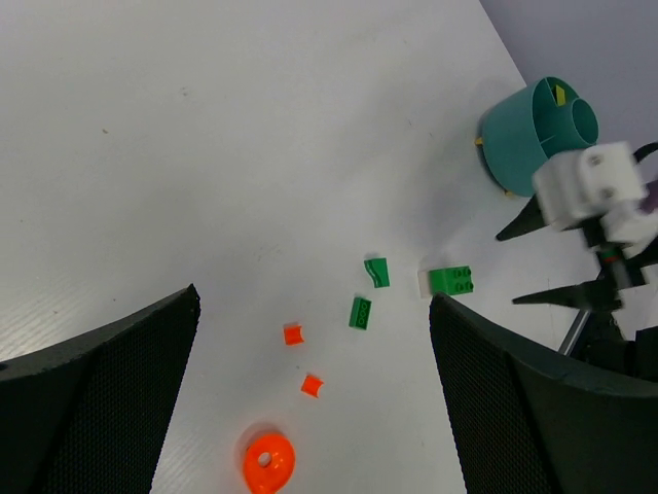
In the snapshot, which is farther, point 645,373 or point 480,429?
point 645,373

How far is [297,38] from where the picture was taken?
1.475ft

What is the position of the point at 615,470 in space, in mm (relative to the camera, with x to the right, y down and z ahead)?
(41, 31, 56)

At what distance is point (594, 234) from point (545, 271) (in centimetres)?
40.7

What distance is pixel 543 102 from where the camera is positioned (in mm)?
529

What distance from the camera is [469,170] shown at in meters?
0.558

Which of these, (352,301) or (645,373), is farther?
(645,373)

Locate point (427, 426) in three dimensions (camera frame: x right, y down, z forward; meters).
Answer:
(0.112, 0.199, 0.451)

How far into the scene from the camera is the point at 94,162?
0.327 meters

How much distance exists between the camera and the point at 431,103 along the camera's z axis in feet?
1.777

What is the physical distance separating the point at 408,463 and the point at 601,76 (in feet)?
2.096

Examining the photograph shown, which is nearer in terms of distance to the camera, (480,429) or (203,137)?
(480,429)

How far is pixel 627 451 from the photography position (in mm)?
54

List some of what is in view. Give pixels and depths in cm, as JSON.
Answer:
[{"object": "teal bowl", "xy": [510, 144], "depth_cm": 51.7}]

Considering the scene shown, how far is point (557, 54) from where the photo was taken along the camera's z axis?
2.115ft

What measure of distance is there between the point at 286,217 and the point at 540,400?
0.350m

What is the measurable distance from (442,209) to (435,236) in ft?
0.131

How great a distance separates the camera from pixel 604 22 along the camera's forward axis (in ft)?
1.911
